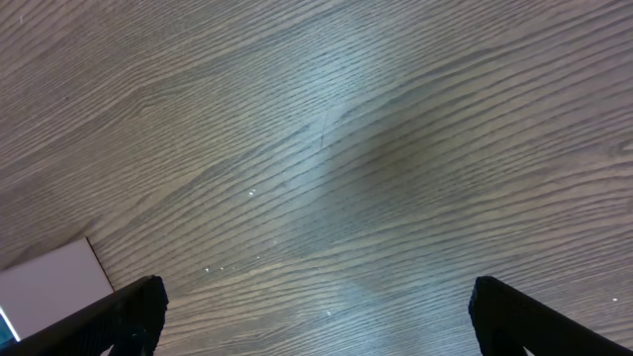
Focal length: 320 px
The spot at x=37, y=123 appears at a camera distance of 354 mm.
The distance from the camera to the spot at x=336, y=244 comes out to 328 mm.
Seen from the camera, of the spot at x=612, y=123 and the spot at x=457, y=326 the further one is the spot at x=457, y=326.
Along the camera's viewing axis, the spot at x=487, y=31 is 271 mm out.
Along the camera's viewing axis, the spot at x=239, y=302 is 359 mm out.
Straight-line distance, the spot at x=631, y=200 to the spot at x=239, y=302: 389 mm.
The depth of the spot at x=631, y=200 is 280 mm.
